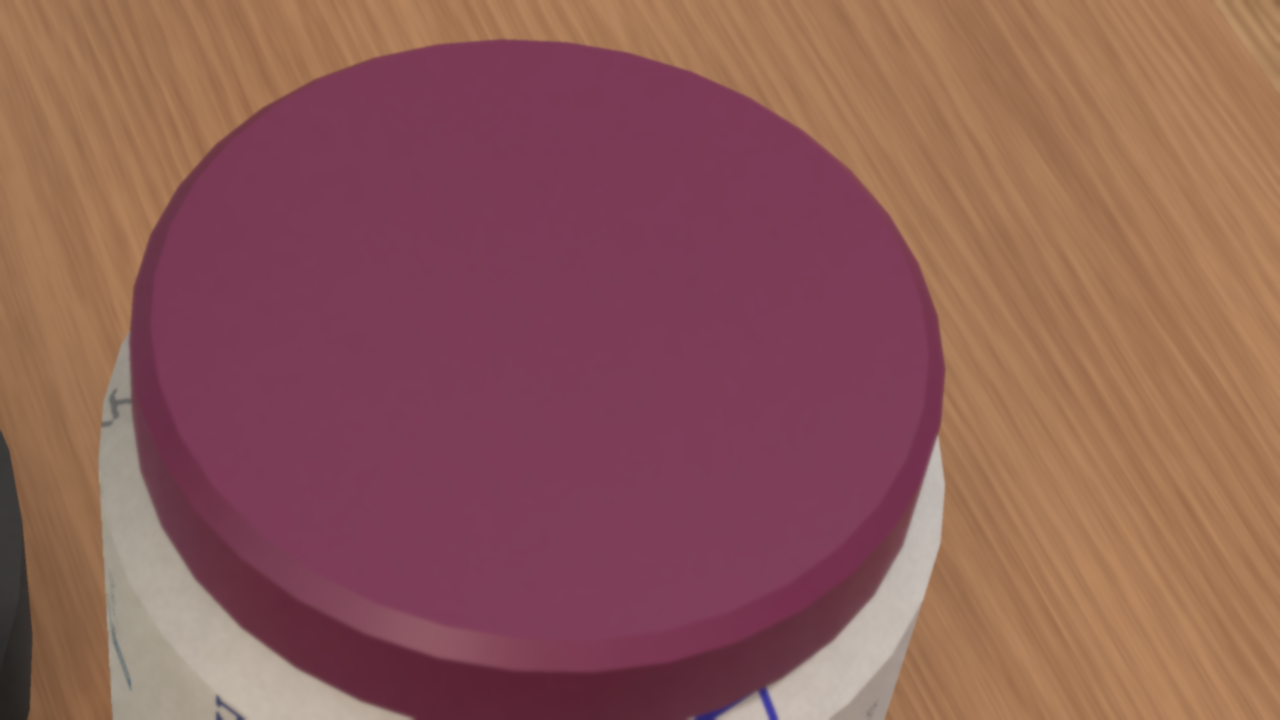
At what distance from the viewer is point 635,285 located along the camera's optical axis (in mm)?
283

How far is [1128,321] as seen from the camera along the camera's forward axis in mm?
475

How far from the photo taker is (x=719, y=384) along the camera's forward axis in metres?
0.276

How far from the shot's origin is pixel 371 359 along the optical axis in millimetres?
274

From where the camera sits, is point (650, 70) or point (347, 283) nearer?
point (347, 283)

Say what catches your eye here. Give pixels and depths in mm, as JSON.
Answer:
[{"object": "jar", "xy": [520, 409], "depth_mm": 272}]

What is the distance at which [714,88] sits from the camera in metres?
0.301

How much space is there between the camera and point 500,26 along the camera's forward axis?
50.2cm

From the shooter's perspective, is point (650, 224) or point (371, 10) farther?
point (371, 10)

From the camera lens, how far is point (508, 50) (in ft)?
0.988

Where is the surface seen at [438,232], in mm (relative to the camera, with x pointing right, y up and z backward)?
(-19, 12, -285)

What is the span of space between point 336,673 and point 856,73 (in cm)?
26.1

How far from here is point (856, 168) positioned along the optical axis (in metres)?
0.490

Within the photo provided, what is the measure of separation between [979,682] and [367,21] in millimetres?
159

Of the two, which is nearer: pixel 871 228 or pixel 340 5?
pixel 871 228

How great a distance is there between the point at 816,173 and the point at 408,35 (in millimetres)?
214

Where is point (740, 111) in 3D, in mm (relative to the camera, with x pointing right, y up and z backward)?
(10, 25, -299)
